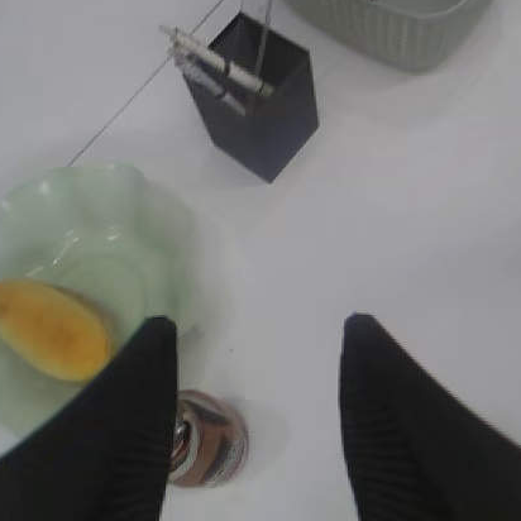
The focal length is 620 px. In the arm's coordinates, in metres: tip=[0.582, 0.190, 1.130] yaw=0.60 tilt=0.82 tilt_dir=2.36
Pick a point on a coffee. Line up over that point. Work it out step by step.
Coffee: at (209, 452)
Going straight down, the gripper lands at: (351, 453)
Error right in the image ≈ -0.080 m
Error up in the image ≈ -0.003 m
Image right, in the arm's axes = (cos(yaw), sin(yaw)) = (cos(0.60), sin(0.60)) = (0.825, 0.565)
Image up, in the arm's axes = (-sin(yaw), cos(yaw)) = (-0.565, 0.825)
Move = error right * image right + error up * image up = -0.080 * (0.825, 0.565) + (-0.003) * (-0.565, 0.825) = (-0.064, -0.048) m
New position = tip + move = (0.582, 0.190) + (-0.064, -0.048) = (0.518, 0.142) m
Distance to move = sqrt((-0.064)^2 + (-0.048)^2) = 0.080 m
Lined up before the move (within 0.02 m)? 0.080 >= 0.02, so no
